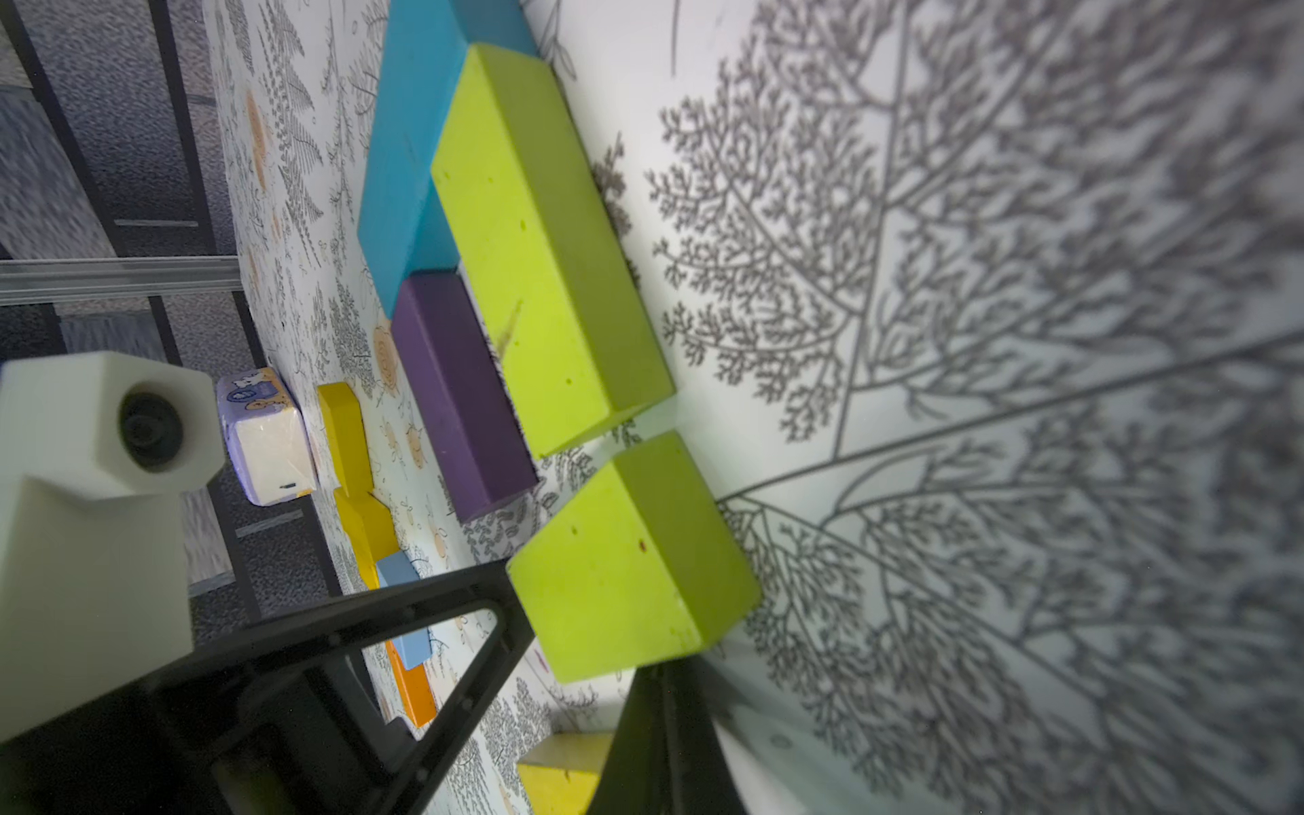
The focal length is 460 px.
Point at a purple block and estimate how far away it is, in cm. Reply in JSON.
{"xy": [482, 454], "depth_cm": 11.4}
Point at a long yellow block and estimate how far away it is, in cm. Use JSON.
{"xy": [341, 411], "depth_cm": 25.9}
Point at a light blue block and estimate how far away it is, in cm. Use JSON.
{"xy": [405, 236], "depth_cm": 11.0}
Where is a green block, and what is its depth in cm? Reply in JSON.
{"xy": [636, 584], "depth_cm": 7.4}
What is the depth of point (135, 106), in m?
0.445
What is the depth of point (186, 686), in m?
0.092
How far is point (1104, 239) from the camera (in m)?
0.038
